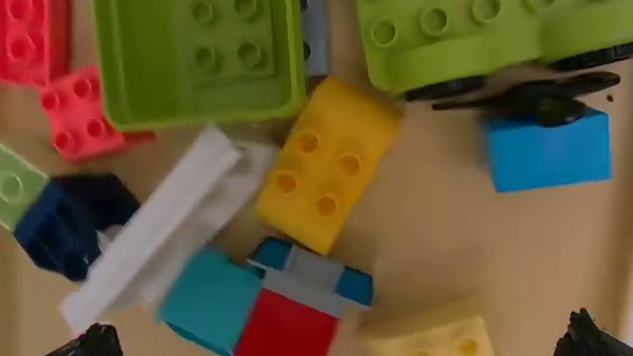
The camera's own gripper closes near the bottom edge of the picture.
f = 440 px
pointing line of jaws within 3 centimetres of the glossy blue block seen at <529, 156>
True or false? False
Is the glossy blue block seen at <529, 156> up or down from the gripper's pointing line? In the gripper frame, pointing straight at the glossy blue block seen at <529, 156> requires the gripper to move up.
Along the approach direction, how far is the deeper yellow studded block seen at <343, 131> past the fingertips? 0.077 metres in the pointing direction.
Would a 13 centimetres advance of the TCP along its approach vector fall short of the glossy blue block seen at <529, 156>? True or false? False
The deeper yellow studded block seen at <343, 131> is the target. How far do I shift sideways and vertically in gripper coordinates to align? The gripper should go 0.003 metres to the right and 0.023 metres up.
